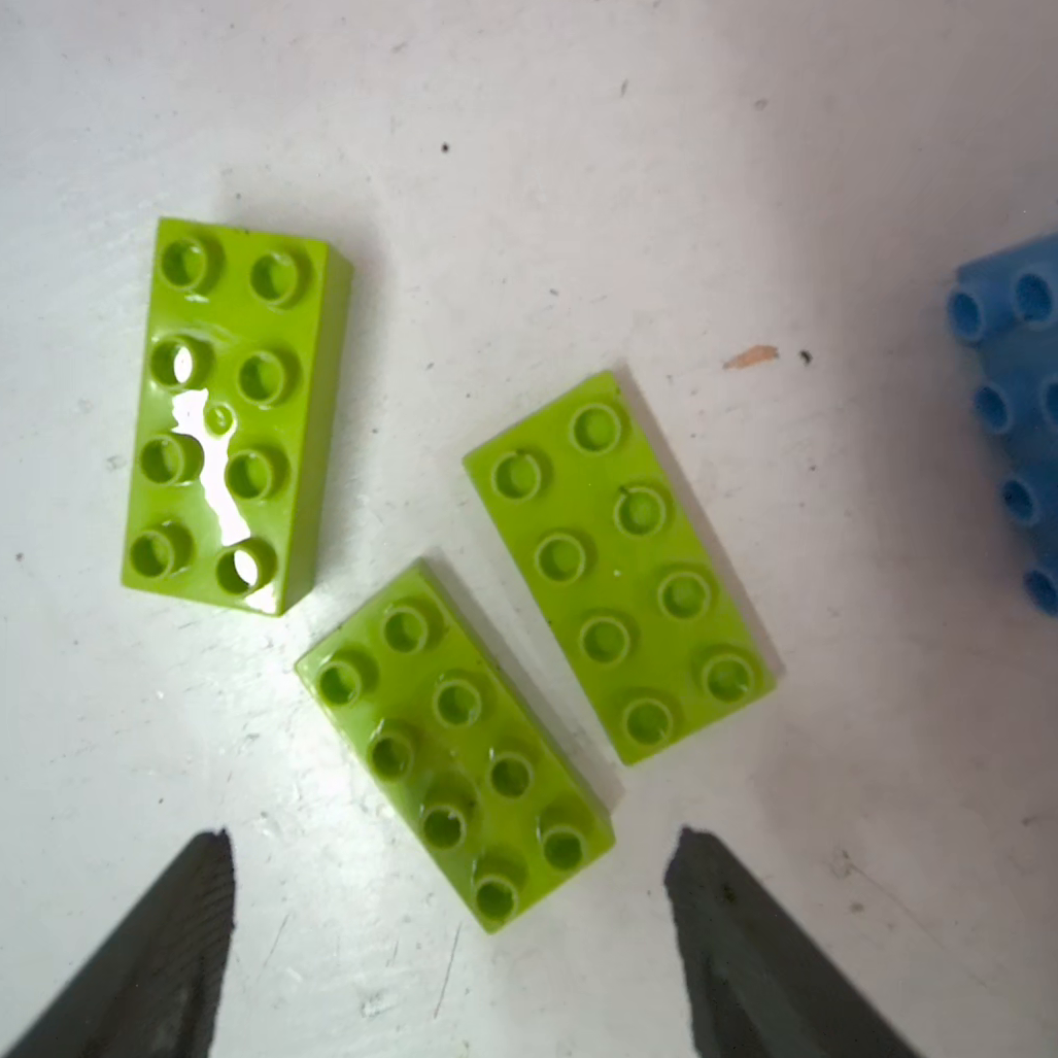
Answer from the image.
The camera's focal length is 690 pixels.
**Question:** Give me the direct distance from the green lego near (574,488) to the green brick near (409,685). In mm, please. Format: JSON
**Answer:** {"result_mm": 47}

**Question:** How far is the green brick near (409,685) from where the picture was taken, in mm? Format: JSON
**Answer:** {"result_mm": 133}

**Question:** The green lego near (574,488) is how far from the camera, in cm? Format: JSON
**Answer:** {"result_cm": 12.8}

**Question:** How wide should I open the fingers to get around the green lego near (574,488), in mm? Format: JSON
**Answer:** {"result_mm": 31}

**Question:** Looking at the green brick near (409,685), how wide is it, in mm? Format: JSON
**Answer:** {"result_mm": 32}

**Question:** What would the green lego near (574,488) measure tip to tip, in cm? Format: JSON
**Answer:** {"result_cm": 6.2}

